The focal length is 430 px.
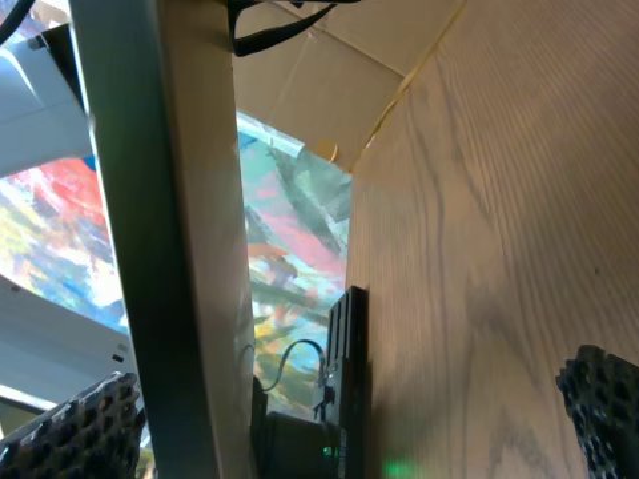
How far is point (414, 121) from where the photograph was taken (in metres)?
0.617

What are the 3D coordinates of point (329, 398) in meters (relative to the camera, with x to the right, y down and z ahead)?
(0.010, 0.162, 0.440)

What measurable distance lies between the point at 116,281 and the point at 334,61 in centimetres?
88.0

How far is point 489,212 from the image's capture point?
0.363 m

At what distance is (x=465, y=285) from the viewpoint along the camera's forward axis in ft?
1.160

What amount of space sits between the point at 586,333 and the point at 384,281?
0.929 ft

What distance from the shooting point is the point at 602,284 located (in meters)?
0.235

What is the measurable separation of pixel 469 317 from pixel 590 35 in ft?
0.787

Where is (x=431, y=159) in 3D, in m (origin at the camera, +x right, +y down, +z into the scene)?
(0.135, -0.097, 0.514)

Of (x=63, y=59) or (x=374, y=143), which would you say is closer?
(x=63, y=59)

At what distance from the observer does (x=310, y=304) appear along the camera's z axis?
3.900 ft

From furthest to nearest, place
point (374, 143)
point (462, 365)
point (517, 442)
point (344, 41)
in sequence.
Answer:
point (374, 143) → point (344, 41) → point (462, 365) → point (517, 442)

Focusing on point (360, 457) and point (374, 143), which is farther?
point (374, 143)

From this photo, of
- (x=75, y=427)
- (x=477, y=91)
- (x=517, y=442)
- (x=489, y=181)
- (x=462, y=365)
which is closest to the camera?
(x=75, y=427)

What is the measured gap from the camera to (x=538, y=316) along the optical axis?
26.9 centimetres

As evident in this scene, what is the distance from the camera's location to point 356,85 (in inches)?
28.56

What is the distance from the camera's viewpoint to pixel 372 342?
1.553 feet

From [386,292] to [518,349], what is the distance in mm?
220

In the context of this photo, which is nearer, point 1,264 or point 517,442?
point 517,442

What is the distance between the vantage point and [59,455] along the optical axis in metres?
0.071

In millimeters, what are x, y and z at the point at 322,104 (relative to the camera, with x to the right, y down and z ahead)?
(6, -240, 765)

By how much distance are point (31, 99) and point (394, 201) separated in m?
0.435

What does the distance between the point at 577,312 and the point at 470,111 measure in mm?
290
